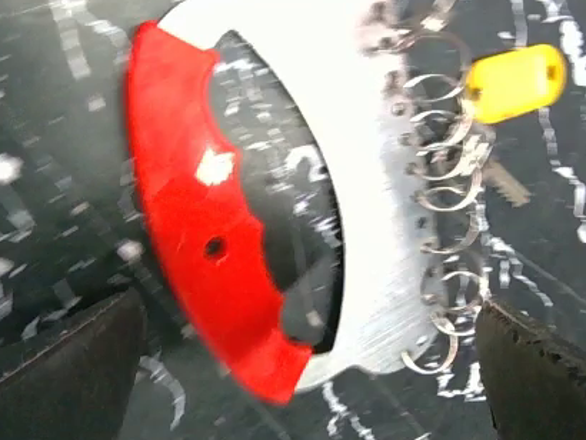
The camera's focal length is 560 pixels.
- camera frame is x right, y down, z forward. where is the yellow tag, in cm?
= (7.2, -5.4, 19.7)
- What is the position of the small silvery key expressed in the camera frame? Axes: x right, y down, z forward. Answer in cm.
= (7.4, -1.9, 21.4)
